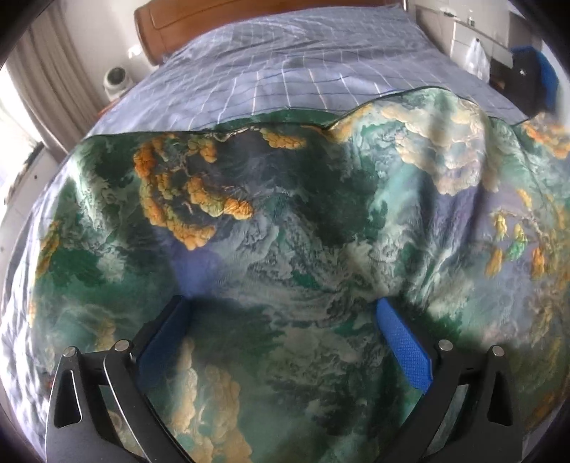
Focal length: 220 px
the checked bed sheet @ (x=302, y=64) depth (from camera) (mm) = 381
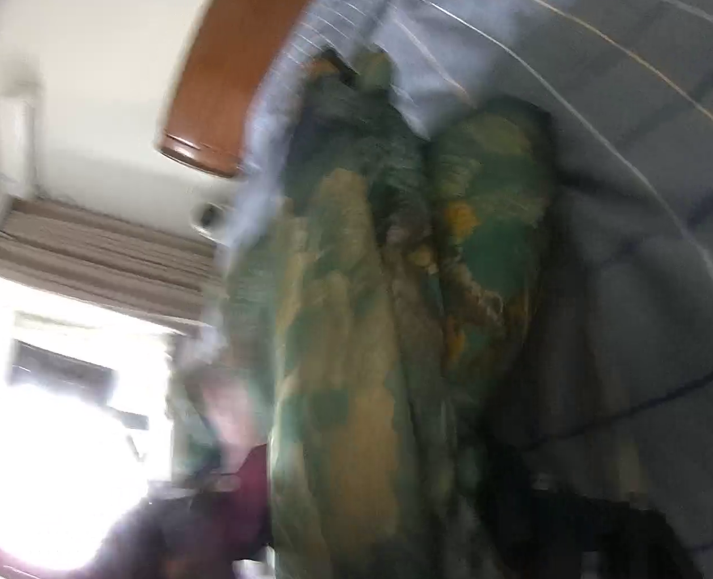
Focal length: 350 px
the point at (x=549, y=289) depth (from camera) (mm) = 119
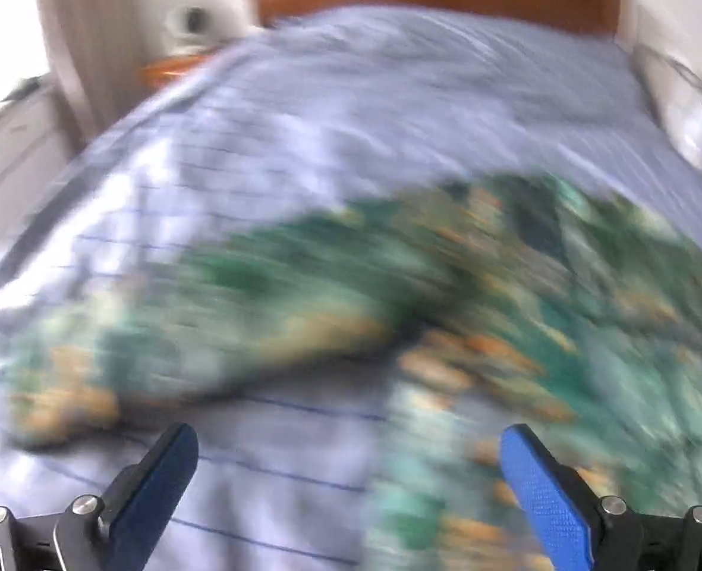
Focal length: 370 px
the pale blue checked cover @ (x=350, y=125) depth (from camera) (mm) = 577
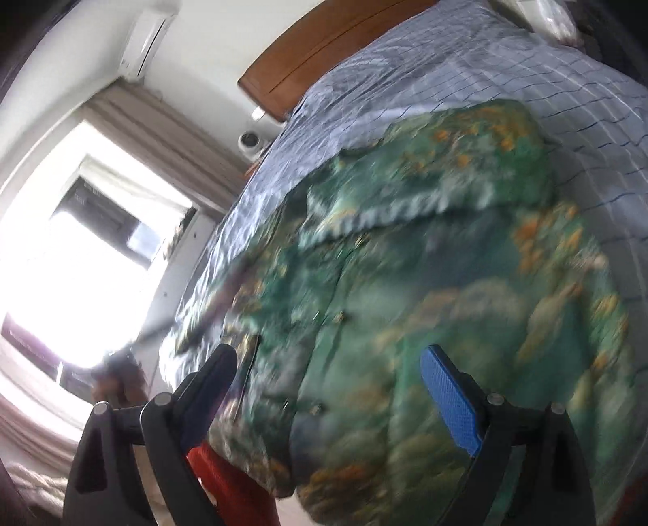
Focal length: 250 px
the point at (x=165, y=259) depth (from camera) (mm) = 1922
